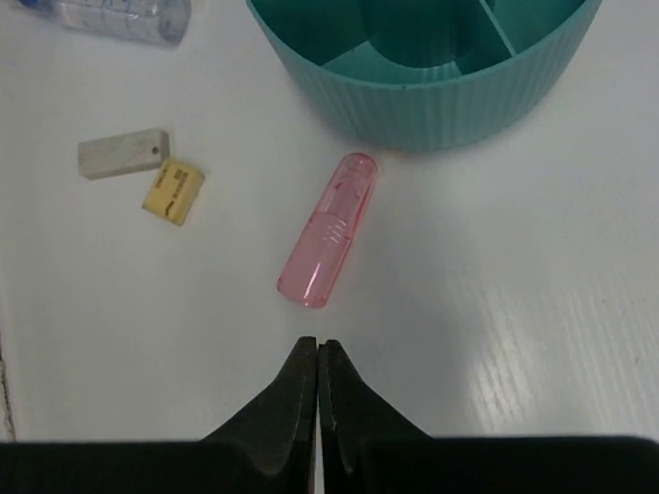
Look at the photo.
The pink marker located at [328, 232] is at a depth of 0.272 m.
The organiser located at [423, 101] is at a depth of 0.203 m.
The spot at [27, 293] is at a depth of 0.314 m.
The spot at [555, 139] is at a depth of 0.266 m.
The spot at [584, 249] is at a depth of 0.253 m.
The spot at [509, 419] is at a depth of 0.247 m.
